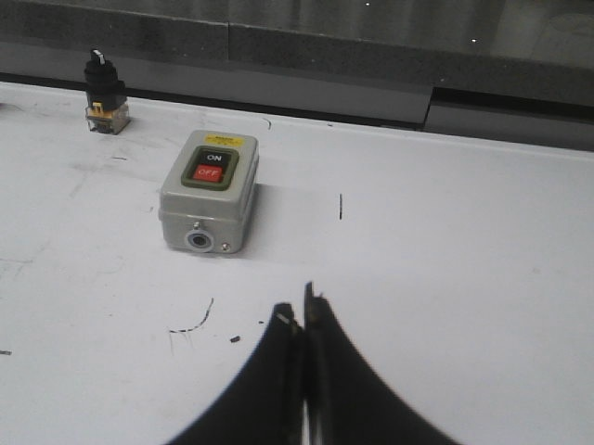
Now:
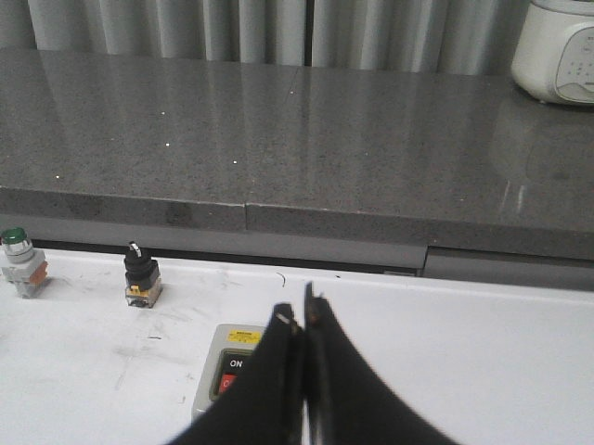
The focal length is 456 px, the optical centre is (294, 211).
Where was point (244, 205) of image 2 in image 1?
[227, 25]
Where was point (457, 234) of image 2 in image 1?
[467, 71]
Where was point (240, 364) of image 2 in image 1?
[220, 161]
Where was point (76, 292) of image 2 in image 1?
[29, 116]
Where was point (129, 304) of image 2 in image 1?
[90, 129]
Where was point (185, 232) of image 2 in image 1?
[158, 64]
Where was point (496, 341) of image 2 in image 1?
[502, 184]
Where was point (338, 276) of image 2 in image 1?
[330, 125]
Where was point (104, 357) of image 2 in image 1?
[58, 169]
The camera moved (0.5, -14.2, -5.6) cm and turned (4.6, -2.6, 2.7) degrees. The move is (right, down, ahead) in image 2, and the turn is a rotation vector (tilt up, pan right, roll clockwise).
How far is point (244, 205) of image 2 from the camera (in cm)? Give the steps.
Match in image 1: (227, 25)
Lens distortion: small
Without the rotation = (227, 25) rotated by (-4.6, 2.6, -2.7) degrees = (242, 70)
Shift in y = 70 − 205 = -135 px
Pixels from centre = 70 − 211 = -141 px
Depth = (focal length × move down − pixels from centre × move ahead) ÷ shift = (456 × (-14.2) − (-141) × (-5.6)) ÷ (-135) = (-6475.2 − 789.6) ÷ (-135) = -7264.8 ÷ (-135) = 53.8 cm
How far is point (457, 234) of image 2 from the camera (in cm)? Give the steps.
Match in image 1: (467, 71)
Lens distortion: small
Without the rotation = (467, 71) rotated by (-4.6, 2.6, -2.7) degrees = (481, 100)
Shift in y = 100 − 234 = -134 px
Pixels from centre = 100 − 211 = -111 px
Depth = (focal length × move down − pixels from centre × move ahead) ÷ shift = (456 × (-14.2) − (-111) × (-5.6)) ÷ (-134) = (-6475.2 − 621.6) ÷ (-134) = -7096.8 ÷ (-134) = 53.0 cm
